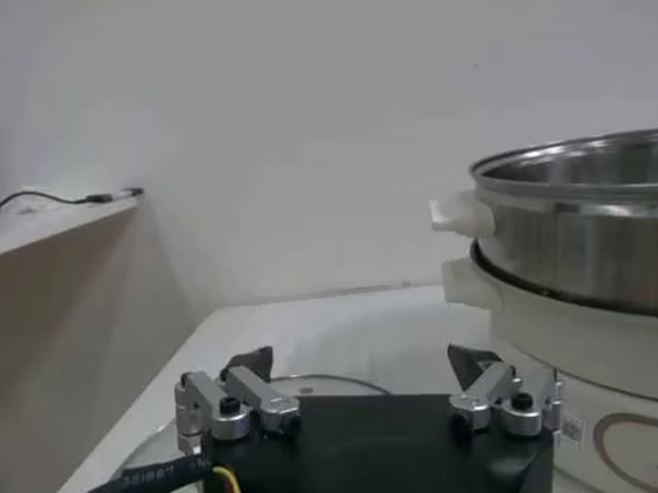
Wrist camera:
Input: Distance from camera to the spot at 417,316 minus distance to the steamer at pixel 630,228: what is it?
A: 0.380 m B: 0.759 m
Output: A
Input: What is the distance between the camera and the spot at 641,260?
A: 0.485 m B: 1.054 m C: 0.223 m
Output: C
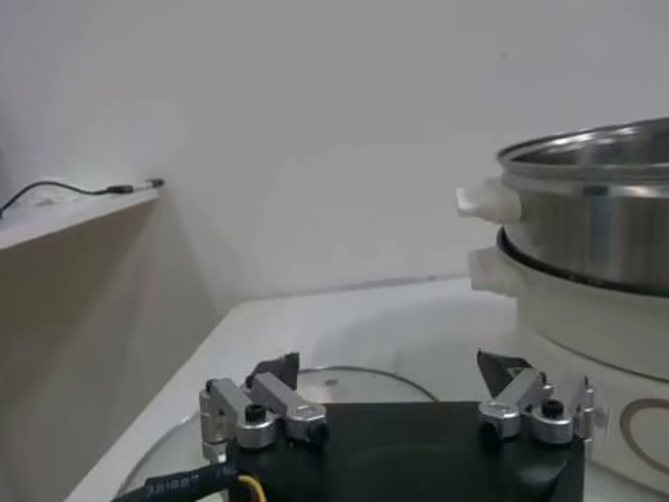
Input: Distance from camera to the spot at 435,210 minus distance to the steamer at pixel 662,206: what is it?
A: 0.991 m B: 0.466 m C: 2.108 m D: 0.219 m
Output: B
Input: What is the distance between the camera and the spot at 198,368?
A: 0.377 m B: 0.561 m
Output: B
